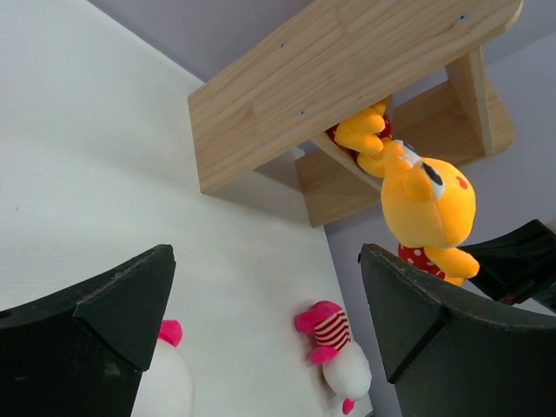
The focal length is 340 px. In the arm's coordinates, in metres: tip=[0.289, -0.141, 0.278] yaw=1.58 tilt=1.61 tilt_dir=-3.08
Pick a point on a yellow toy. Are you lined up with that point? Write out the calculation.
Yellow toy: at (427, 197)
Spot straight below the gripper: (1, 373)
Offset right in the image ~ 0.181 m
Offset up in the image ~ 0.148 m
Image right, in the arm's axes = (cos(yaw), sin(yaw)) = (cos(1.58), sin(1.58)) = (-0.009, 1.000)
Image up, in the arm's axes = (-sin(yaw), cos(yaw)) = (-1.000, -0.009)
Move = offset right * image right + offset up * image up = 0.181 * (-0.009, 1.000) + 0.148 * (-1.000, -0.009) = (-0.150, 0.180) m
Goal = tip + move = (0.289, -0.141) + (-0.150, 0.180) = (0.139, 0.039) m
Distance to move = sqrt((-0.150)**2 + 0.180**2) = 0.234 m
Lined up (within 0.02 m)? 0.234 >= 0.02, so no
